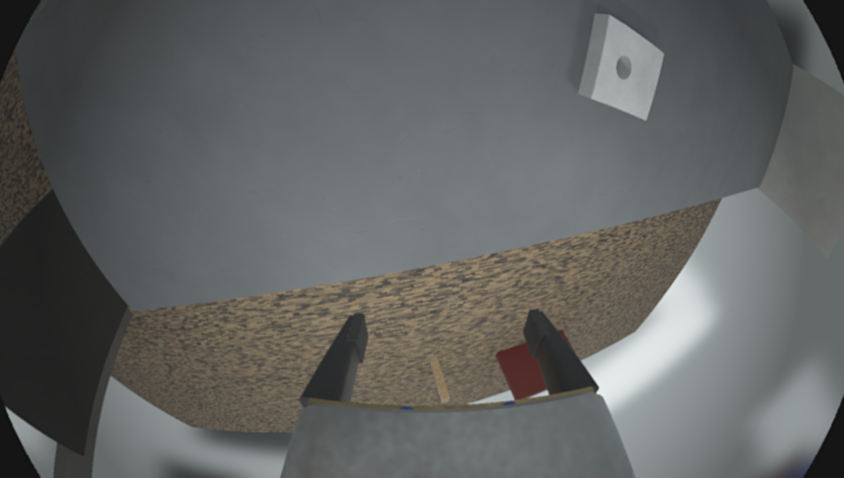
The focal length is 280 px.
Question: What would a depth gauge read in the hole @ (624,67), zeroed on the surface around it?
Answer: 1.7 centimeters

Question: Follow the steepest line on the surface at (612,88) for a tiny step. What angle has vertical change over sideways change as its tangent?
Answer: 0 degrees

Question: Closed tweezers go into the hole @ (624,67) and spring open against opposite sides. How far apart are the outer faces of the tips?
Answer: 2.3 centimeters

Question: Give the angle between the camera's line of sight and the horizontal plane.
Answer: 49 degrees

